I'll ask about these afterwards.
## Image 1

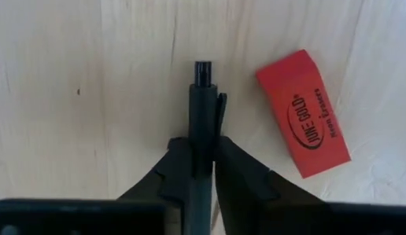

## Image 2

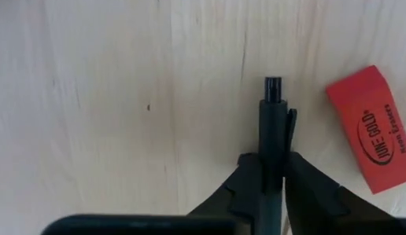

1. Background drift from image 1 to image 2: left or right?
right
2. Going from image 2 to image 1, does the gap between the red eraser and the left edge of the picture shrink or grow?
shrink
